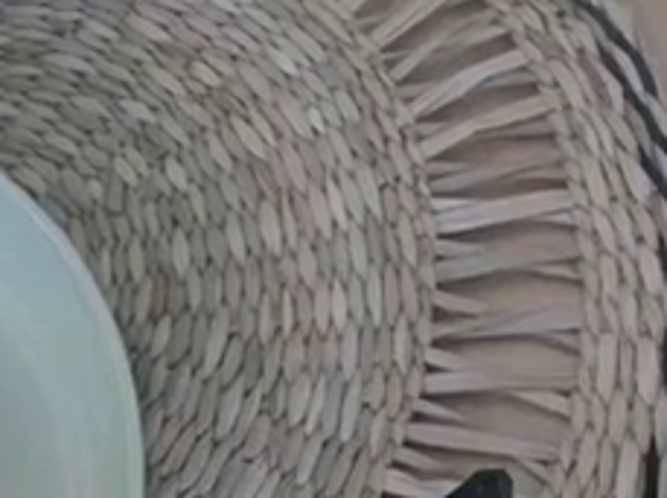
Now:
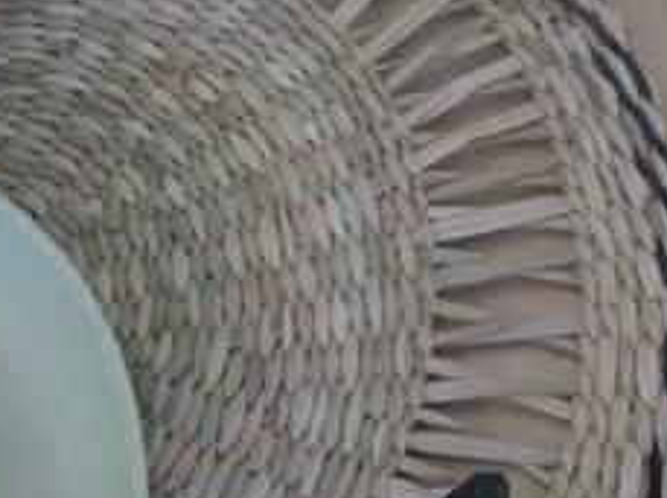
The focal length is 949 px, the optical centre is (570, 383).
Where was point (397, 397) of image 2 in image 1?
[395, 387]
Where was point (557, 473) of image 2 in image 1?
[554, 468]
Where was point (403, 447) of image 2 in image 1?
[400, 437]
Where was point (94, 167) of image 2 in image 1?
[95, 148]
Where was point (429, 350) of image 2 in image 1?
[428, 342]
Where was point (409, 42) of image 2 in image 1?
[415, 32]
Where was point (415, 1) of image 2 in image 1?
out of view
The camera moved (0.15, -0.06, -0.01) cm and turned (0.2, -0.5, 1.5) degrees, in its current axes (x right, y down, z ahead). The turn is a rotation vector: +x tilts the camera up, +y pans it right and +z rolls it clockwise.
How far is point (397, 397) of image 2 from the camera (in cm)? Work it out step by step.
In image 1: (395, 387)
Lens distortion: small
With the camera's turn undone = (395, 387) rotated by (-0.2, 0.5, -1.5) degrees = (404, 395)
Disparity in x = 404 - 397 = 7 px, too small to triangulate
Estimated depth ≈ 22.0 cm
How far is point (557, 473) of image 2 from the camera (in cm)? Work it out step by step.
In image 1: (554, 468)
Lens distortion: small
With the camera's turn undone = (554, 468) rotated by (-0.2, 0.5, -1.5) degrees = (565, 472)
Disparity in x = 565 - 557 = 8 px, too small to triangulate
Estimated depth ≈ 21.4 cm
